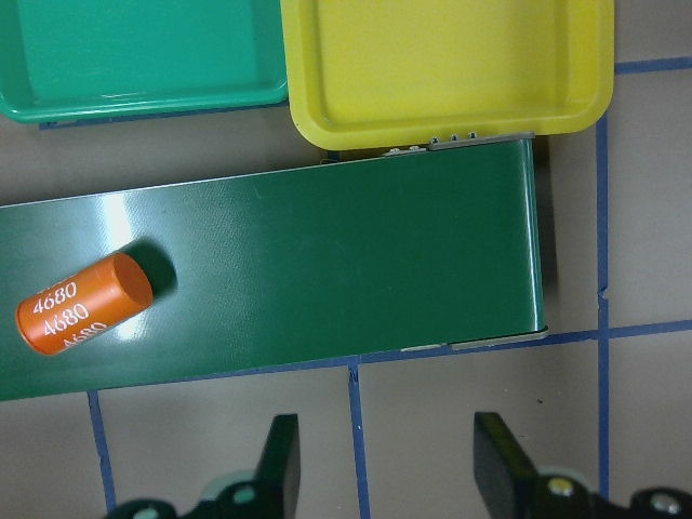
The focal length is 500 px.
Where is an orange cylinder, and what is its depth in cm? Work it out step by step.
Position in the image: (94, 300)
Edge pixels: (23, 337), (144, 274)
Size in the image = sqrt((144 - 23)^2 + (337 - 274)^2) = 136 px
Real size ≈ 9.9 cm
Distance = focal length * real size / size in the image = 500 * 9.9 / 136 = 36.4 cm
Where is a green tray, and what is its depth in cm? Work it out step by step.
Position in the image: (404, 251)
Edge pixels: (253, 176), (277, 363)
Size in the image = sqrt((277 - 253)^2 + (363 - 176)^2) = 189 px
Real size ≈ 14.7 cm
Distance = focal length * real size / size in the image = 500 * 14.7 / 189 = 38.9 cm
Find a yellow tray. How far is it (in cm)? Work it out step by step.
Position in the image: (387, 72)
Edge pixels: (288, 74), (612, 74)
Size in the image = 612 - 288 = 324 px
Real size ≈ 26.5 cm
Distance = focal length * real size / size in the image = 500 * 26.5 / 324 = 40.9 cm
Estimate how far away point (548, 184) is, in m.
0.452
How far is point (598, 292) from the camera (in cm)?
47.1
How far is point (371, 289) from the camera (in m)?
0.391
